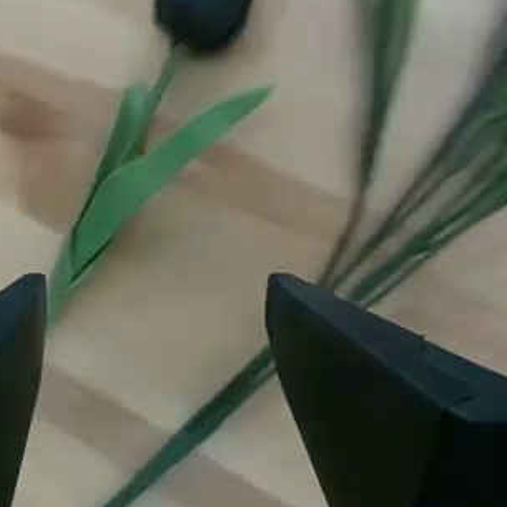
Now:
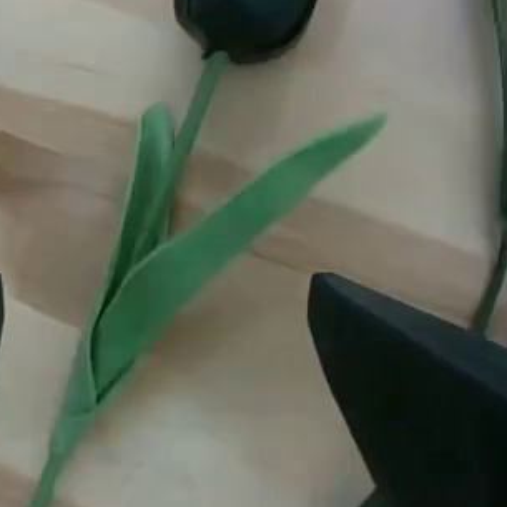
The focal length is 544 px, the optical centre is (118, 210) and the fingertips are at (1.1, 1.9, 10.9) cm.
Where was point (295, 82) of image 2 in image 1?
[232, 72]
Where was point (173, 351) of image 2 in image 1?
[129, 254]
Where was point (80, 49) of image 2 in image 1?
[85, 39]
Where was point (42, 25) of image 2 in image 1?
[60, 21]
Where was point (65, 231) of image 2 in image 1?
[62, 167]
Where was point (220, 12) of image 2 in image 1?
[180, 19]
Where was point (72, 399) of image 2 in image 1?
[56, 279]
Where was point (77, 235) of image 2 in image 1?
[69, 170]
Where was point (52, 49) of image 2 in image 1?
[66, 38]
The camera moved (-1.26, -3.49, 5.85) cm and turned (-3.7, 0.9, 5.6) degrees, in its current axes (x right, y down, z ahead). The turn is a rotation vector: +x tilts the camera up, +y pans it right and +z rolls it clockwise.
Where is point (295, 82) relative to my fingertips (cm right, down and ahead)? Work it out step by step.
Same point in image 1: (232, 72)
Lens distortion: small
Without the rotation = (232, 72) rotated by (3.7, -0.9, -5.6) degrees = (209, 24)
Shift in x = 209 − 295 = -86 px
Pixels from centre = 209 − 118 = 91 px
Depth = (focal length × move right − pixels from centre × move ahead) / shift = (544 × (-1.26) − 91 × 5.85) / (-86) = (-685.44 − 532.35) / (-86) = -1217.79 / (-86) = 14.2 cm
Right of the camera = (x − centre x) × depth / focal length = (295 − 118) × 14.2 / 544 = 4.6 cm
Down from the camera = (y − centre y) × depth / focal length = (82 − 210) × 14.2 / 544 = -3.3 cm
Offset = (right, down, depth) − fingertips = (4.6, -3.3, 14.2) − (1.1, 1.9, 10.9) = (3.5, -5.2, 3.3) cm
Between the fingers? no
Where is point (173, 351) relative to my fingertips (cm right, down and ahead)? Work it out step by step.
Same point in image 1: (129, 254)
Lens distortion: small
Without the rotation = (129, 254) rotated by (3.7, -0.9, -5.6) degrees = (123, 218)
Shift in y = 218 − 351 = -133 px
Pixels from centre = 218 − 210 = 8 px
Depth = (focal length × move down − pixels from centre × move ahead) / shift = (544 × (-3.49) − 8 × 5.85) / (-133) = (-1898.56 − 46.8) / (-133) = -1945.36 / (-133) = 14.6 cm
Right of the camera = (x − centre x) × depth / focal length = (173 − 118) × 14.6 / 544 = 1.5 cm
Down from the camera = (y − centre y) × depth / focal length = (351 − 210) × 14.6 / 544 = 3.8 cm
Offset = (right, down, depth) − fingertips = (1.5, 3.8, 14.6) − (1.1, 1.9, 10.9) = (0.4, 1.9, 3.7) cm
Between the fingers? no
